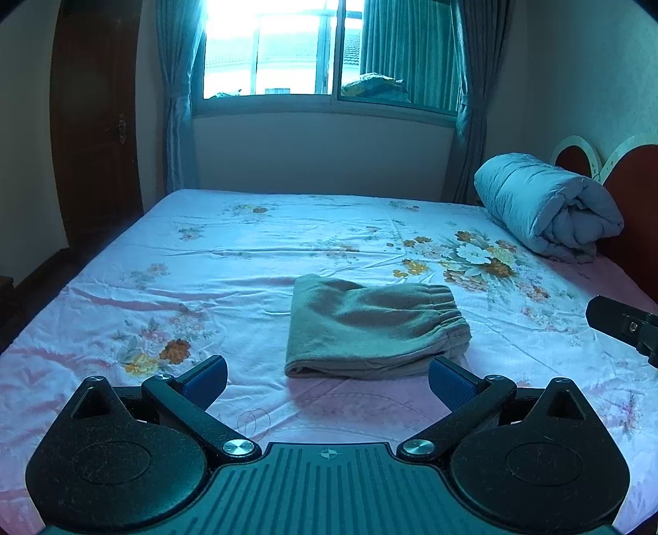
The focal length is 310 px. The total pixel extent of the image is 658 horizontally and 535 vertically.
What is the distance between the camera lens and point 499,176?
3.571 ft

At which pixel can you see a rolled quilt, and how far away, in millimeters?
[547,206], 801 millimeters

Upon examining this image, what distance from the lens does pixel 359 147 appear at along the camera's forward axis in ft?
5.43

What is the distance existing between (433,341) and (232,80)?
6.129 ft

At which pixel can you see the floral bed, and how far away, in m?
[230, 247], 0.853 m

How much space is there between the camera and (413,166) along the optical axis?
1.73 m

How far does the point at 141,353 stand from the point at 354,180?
5.033 feet

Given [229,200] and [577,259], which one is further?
[229,200]

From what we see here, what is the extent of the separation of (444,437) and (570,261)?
1.24 m

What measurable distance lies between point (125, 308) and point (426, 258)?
78.7cm

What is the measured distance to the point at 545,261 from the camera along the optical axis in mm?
908

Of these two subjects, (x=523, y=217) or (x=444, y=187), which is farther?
(x=444, y=187)

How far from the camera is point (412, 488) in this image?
49mm

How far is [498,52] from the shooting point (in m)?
1.24

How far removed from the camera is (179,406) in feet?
0.25

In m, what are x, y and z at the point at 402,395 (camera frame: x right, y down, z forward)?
(0.112, 0.169, 0.439)

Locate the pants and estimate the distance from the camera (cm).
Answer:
[376, 327], 53.4 cm

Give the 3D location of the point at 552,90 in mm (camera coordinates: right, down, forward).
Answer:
(1291, -1119, 1151)

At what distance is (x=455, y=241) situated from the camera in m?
0.97

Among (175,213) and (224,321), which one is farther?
(175,213)
